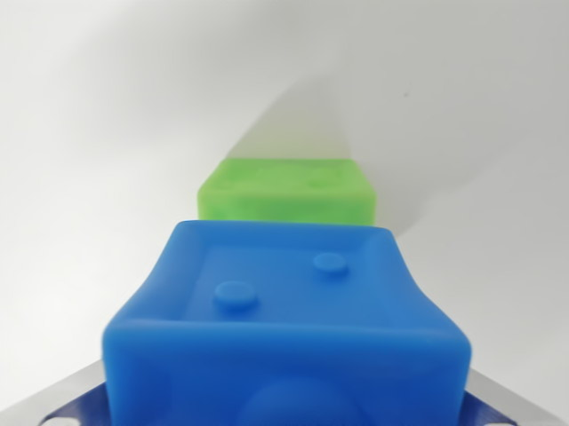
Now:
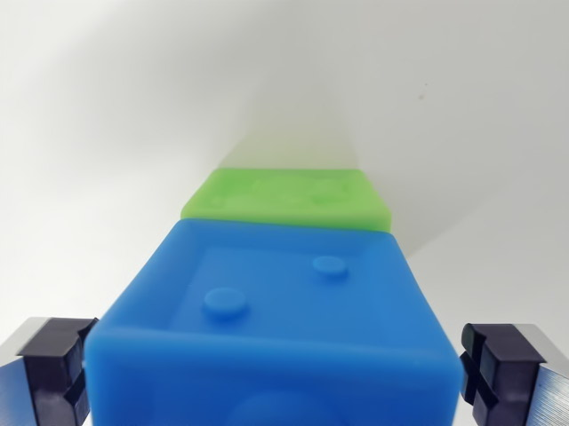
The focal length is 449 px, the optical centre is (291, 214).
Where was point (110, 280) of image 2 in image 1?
[126, 258]
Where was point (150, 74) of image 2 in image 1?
[165, 71]
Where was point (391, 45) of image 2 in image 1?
[380, 48]
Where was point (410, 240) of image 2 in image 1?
[397, 224]
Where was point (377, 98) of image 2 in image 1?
[368, 94]
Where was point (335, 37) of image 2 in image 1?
[330, 40]
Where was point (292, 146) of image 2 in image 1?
[292, 138]
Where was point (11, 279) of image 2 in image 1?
[35, 257]
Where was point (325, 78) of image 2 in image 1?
[322, 76]
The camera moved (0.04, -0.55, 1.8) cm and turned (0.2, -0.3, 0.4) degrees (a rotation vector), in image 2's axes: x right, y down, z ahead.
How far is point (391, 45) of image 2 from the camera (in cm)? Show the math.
In image 1: (380, 48)
Lens distortion: small
Without the rotation = (380, 48) rotated by (-0.2, 0.3, -0.4) degrees = (381, 49)
Disparity in x = 381 - 391 = -10 px
Pixels from centre = 381 - 291 = 90 px
Depth = (focal length * move right - pixels from centre * move ahead) / disparity = (449 * 0.04 - 90 * 1.8) / (-10) = (17.96 - 162) / (-10) = -144.04 / (-10) = 14.4 cm
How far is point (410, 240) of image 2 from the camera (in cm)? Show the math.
In image 1: (397, 224)
Lens distortion: small
Without the rotation = (397, 224) rotated by (-0.2, 0.3, -0.4) degrees = (400, 225)
Disparity in y = 225 - 240 = -15 px
Pixels from centre = 225 - 214 = 11 px
Depth = (focal length * move down - pixels from centre * move ahead) / disparity = (449 * (-0.55) - 11 * 1.8) / (-15) = (-246.95 - 19.8) / (-15) = -266.75 / (-15) = 17.8 cm
